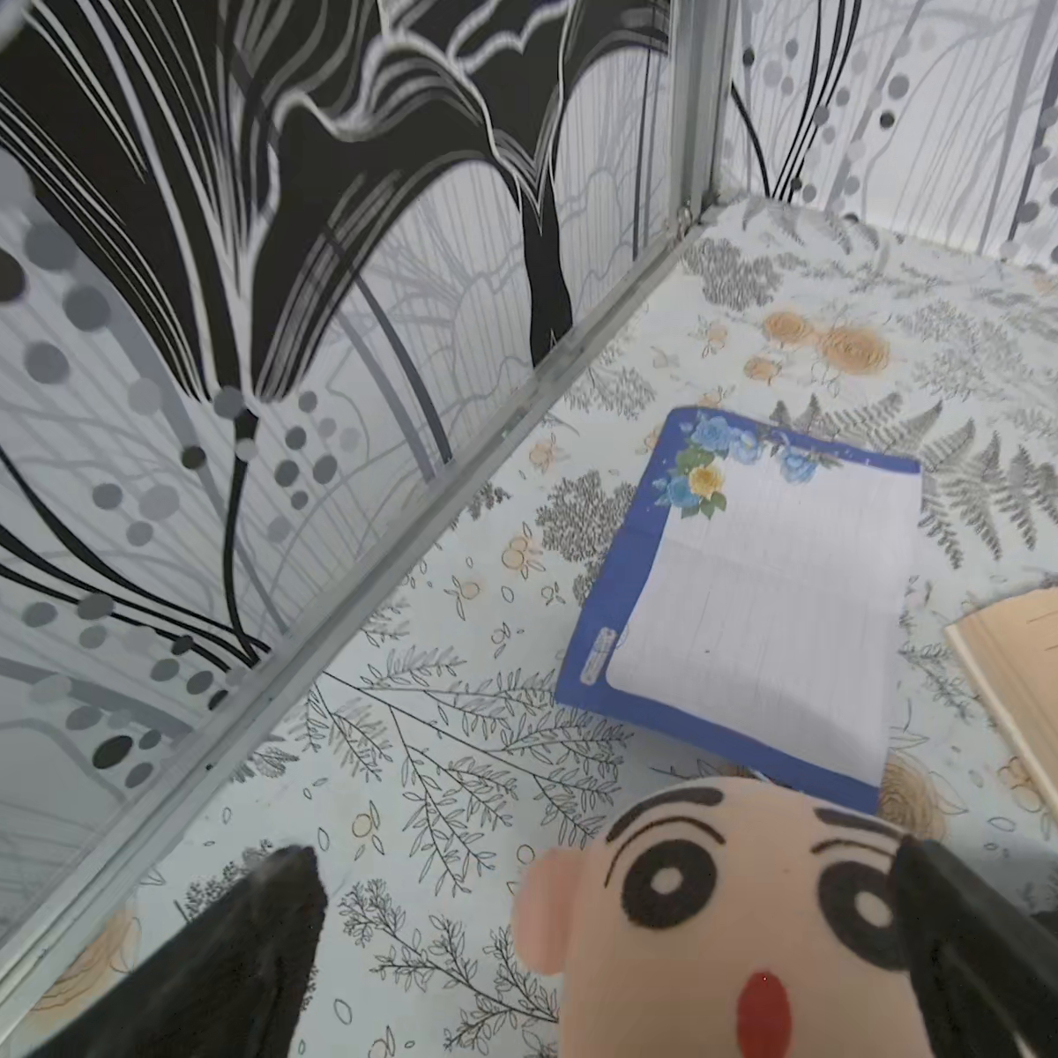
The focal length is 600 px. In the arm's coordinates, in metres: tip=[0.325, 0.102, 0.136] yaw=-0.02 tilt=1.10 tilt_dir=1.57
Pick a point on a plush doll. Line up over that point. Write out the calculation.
Plush doll: at (729, 953)
Going straight down, the gripper lands at: (605, 911)
Gap right in the picture ≈ 0.027 m
Gap up in the picture ≈ -0.008 m
Picture right, in the arm's axes = (cos(yaw), sin(yaw)) = (cos(-0.02), sin(-0.02)) = (1.000, -0.020)
Picture up, in the arm's axes = (-sin(yaw), cos(yaw)) = (0.020, 1.000)
Move = gap right * picture right + gap up * picture up = 0.027 * (1.000, -0.020) + (-0.008) * (0.020, 1.000) = (0.027, -0.009) m
Goal = tip + move = (0.325, 0.102) + (0.027, -0.009) = (0.352, 0.093) m
Distance to move = sqrt(0.027^2 + (-0.009)^2) = 0.028 m
Already lined up (within 0.02 m)? 0.028 >= 0.02, so no
